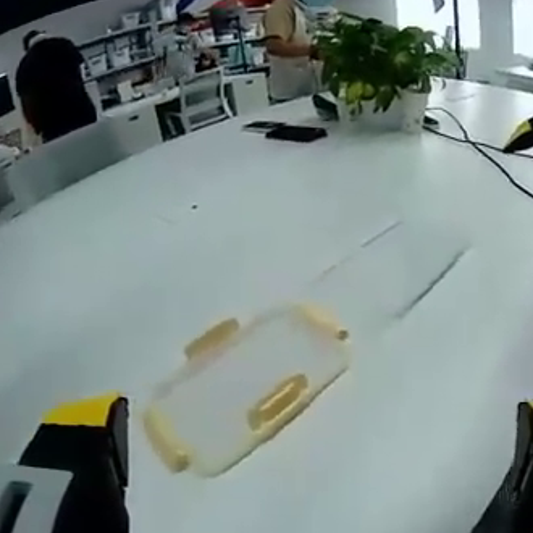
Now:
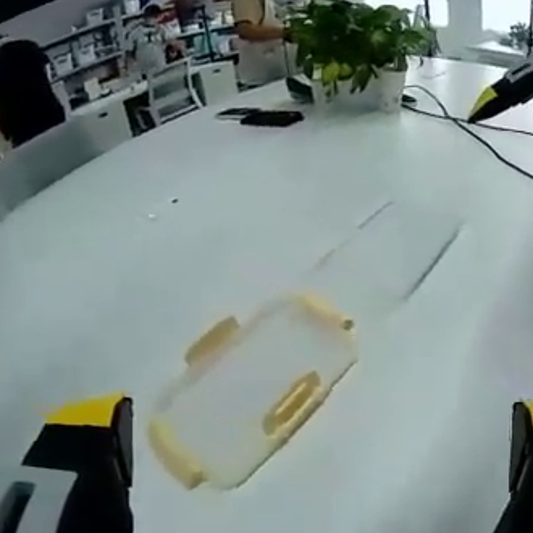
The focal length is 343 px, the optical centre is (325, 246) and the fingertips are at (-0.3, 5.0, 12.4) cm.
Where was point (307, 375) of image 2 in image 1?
[294, 377]
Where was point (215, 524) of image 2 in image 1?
[194, 507]
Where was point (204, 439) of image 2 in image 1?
[195, 428]
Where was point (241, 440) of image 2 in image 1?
[228, 432]
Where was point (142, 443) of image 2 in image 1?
[137, 429]
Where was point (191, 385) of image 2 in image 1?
[191, 377]
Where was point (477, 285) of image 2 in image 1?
[475, 305]
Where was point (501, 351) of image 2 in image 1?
[493, 372]
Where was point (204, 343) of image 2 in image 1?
[205, 339]
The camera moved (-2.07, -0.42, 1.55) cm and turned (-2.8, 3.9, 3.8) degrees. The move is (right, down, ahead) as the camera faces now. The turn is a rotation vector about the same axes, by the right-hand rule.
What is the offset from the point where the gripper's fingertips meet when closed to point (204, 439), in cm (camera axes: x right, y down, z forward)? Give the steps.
Match in image 1: (195, 428)
Lens distortion: significant, but it mostly cancels in the depth
Without the rotation = (195, 428) rotated by (2.8, -3.9, -3.8) degrees = (183, 421)
Shift in x = 183 − 204 = -21 px
Pixels from centre = 183 − 325 = -142 px
Depth = (focal length × move right − pixels from centre × move ahead) / shift = (343 × (-2.07) − (-142) × 1.55) / (-21) = (-710.01 − (-220.1)) / (-21) = -489.91 / (-21) = 23.3 cm
Right of the camera ≈ -9.8 cm
Down from the camera ≈ 15.6 cm
Offset = (right, down, depth) − fingertips = (-9.8, 15.6, 23.3) − (-0.3, 5.0, 12.4) = (-9.5, 10.6, 10.9) cm
If I closed now, would that point be between the fingertips? no
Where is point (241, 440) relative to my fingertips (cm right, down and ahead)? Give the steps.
Match in image 1: (228, 432)
Lens distortion: significant, but it mostly cancels in the depth
Without the rotation = (228, 432) rotated by (2.8, -3.9, -3.8) degrees = (217, 421)
Shift in x = 217 − 241 = -24 px
Pixels from centre = 217 − 325 = -108 px
Depth = (focal length × move right − pixels from centre × move ahead) / shift = (343 × (-2.07) − (-108) × 1.55) / (-24) = (-710.01 − (-167.4)) / (-24) = -542.61 / (-24) = 22.6 cm
Right of the camera ≈ -6.4 cm
Down from the camera ≈ 14.8 cm
Offset = (right, down, depth) − fingertips = (-6.4, 14.8, 22.6) − (-0.3, 5.0, 12.4) = (-6.1, 9.8, 10.2) cm
If I closed now, would that point be between the fingertips? no
